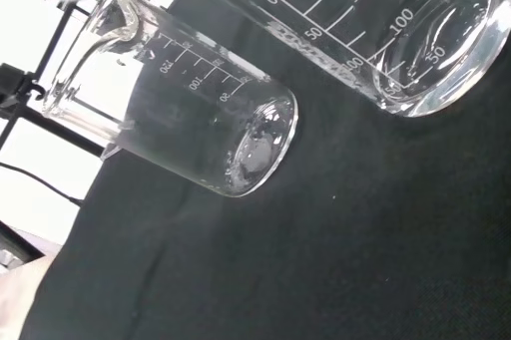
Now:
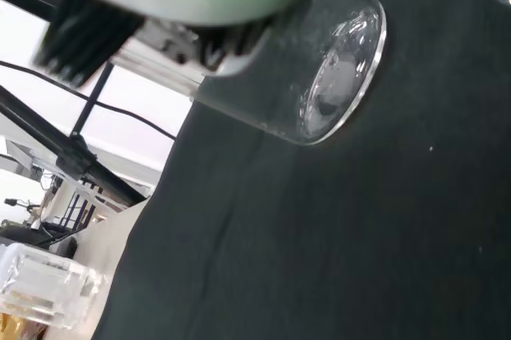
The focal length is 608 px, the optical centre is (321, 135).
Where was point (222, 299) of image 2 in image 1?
[157, 323]
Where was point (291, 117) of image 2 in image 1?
[219, 174]
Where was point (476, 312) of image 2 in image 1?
[364, 293]
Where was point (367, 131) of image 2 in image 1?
[286, 186]
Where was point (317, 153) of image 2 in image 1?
[243, 202]
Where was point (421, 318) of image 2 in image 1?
[329, 304]
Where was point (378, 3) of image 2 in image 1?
[291, 93]
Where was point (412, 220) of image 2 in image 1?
[322, 244]
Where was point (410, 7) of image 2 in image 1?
[316, 99]
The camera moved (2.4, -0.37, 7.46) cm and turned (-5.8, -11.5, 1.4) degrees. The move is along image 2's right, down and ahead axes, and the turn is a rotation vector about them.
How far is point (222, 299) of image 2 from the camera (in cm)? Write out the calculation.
Same point in image 1: (157, 323)
Lens distortion: small
Without the rotation = (157, 323) rotated by (5.8, 11.5, -1.4) degrees = (289, 255)
Disparity in x = 289 - 222 = 67 px
Pixels from centre = 289 - 321 = -32 px
Depth = (focal length × move right - pixels from centre × move ahead) / disparity = (608 × 2.4 - (-32) × 7.46) / 67 = (1459.2 - (-238.72)) / 67 = 1697.92 / 67 = 25.3 cm
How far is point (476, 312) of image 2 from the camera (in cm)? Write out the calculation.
Same point in image 1: (364, 293)
Lens distortion: small
Without the rotation = (364, 293) rotated by (5.8, 11.5, -1.4) degrees = (491, 230)
Disparity in y = 230 - 312 = -82 px
Pixels from centre = 230 - 135 = 95 px
Depth = (focal length × move down - pixels from centre × move ahead) / disparity = (608 × (-0.37) - 95 × 7.46) / (-82) = (-224.96 - 708.7) / (-82) = -933.66 / (-82) = 11.4 cm
